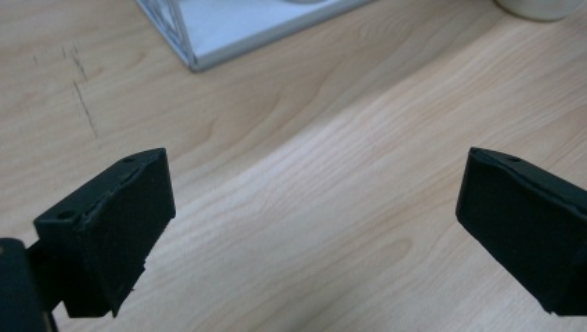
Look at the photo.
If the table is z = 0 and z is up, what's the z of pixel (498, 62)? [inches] 0.0 inches
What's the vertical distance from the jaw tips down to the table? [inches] 2.3 inches
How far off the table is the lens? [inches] 6.1 inches
